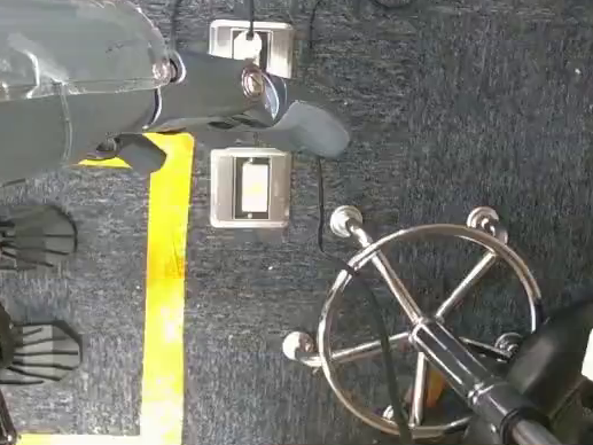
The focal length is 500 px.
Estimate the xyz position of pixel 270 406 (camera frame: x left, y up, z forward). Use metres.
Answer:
(0.043, -0.297, 0.792)

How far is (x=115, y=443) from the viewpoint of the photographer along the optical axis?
2.474 ft

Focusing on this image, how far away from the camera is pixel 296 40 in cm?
71.5

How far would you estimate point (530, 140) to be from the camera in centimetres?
79.4

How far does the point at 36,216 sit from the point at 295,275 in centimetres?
39.6

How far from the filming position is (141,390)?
2.465 ft

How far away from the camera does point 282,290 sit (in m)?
0.769

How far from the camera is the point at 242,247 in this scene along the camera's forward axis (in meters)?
0.749

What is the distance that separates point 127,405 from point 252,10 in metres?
0.620

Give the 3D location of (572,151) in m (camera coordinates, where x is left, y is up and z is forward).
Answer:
(-0.404, 0.103, 0.806)

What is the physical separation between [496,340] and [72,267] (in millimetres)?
669

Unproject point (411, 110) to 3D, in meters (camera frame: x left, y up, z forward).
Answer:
(-0.161, 0.160, 0.757)

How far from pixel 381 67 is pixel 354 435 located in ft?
1.893

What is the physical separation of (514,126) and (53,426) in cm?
84.2

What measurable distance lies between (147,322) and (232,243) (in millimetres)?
180

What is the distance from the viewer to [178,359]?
755 millimetres

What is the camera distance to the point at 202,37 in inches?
27.47

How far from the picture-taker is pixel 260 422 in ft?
2.601
